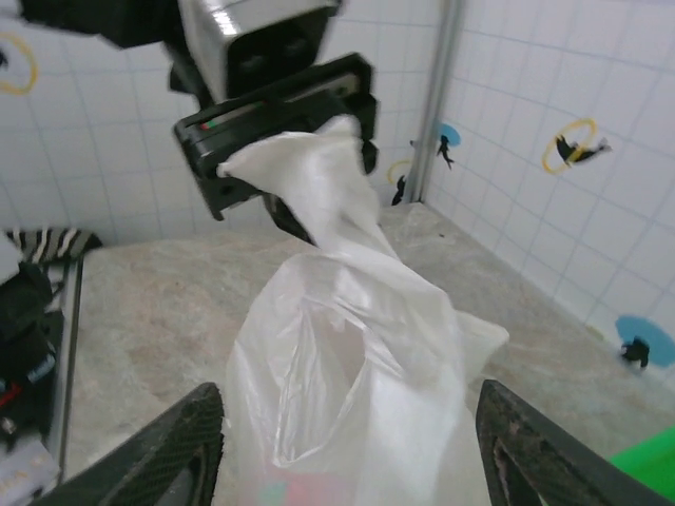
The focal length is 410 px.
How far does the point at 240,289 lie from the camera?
26.24 inches

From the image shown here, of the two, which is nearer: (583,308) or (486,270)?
(583,308)

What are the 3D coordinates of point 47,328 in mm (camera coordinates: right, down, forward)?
(-399, 102, 555)

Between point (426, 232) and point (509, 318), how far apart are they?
0.276 metres

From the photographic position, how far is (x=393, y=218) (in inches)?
35.91

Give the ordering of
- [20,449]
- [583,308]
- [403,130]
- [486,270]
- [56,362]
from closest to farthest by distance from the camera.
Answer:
[20,449] < [56,362] < [583,308] < [486,270] < [403,130]

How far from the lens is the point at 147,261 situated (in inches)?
27.93

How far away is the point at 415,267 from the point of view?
75.9 cm

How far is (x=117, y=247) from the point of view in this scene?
0.739 meters

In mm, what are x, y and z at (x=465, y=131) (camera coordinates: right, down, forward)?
(261, -258, 866)

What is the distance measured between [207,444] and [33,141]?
755 millimetres

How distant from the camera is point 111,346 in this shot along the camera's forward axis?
54.8 centimetres

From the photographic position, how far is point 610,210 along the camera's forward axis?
0.618 meters

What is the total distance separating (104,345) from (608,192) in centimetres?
75.3

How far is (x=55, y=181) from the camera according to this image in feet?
2.255

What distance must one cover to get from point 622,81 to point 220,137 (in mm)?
624

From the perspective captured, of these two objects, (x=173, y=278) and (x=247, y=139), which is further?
(x=173, y=278)

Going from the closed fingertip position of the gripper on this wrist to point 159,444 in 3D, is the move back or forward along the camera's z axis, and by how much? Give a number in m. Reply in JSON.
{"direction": "back", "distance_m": 0.029}

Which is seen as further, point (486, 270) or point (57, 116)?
point (486, 270)

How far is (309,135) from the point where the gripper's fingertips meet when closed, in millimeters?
110

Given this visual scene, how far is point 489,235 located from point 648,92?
1.217 ft

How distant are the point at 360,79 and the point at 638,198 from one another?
1.814ft

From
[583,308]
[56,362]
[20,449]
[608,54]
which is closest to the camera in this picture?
[20,449]

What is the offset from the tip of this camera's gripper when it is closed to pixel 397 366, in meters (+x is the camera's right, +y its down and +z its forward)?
(0.020, 0.010, 0.070)

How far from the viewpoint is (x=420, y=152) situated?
3.183 ft

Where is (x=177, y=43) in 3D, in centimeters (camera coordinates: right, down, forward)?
(-9.4, -12.0, 23.4)

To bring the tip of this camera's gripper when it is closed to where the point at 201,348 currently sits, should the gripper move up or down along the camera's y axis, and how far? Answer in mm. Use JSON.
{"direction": "down", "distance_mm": 94}
